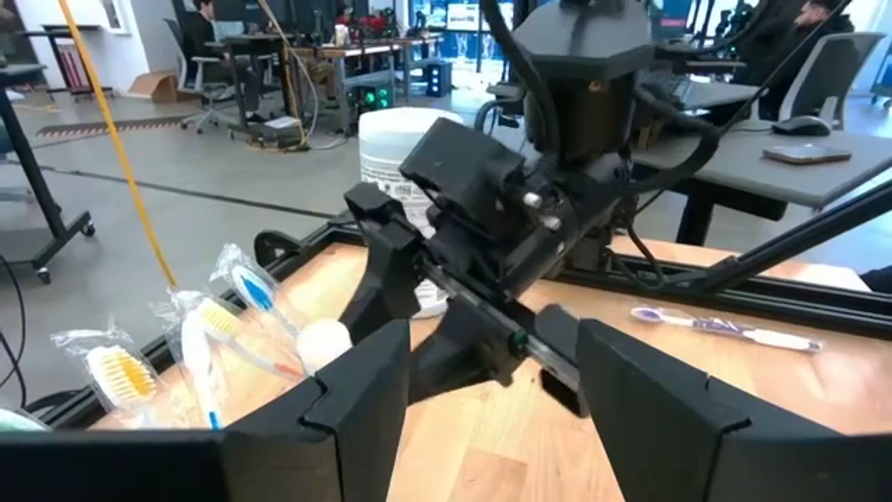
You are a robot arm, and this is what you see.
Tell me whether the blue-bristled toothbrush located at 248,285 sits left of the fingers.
yes
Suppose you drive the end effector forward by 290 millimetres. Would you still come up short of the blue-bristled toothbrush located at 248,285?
no
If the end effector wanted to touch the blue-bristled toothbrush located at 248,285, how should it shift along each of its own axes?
left: 129 millimetres / down: 52 millimetres / forward: 147 millimetres
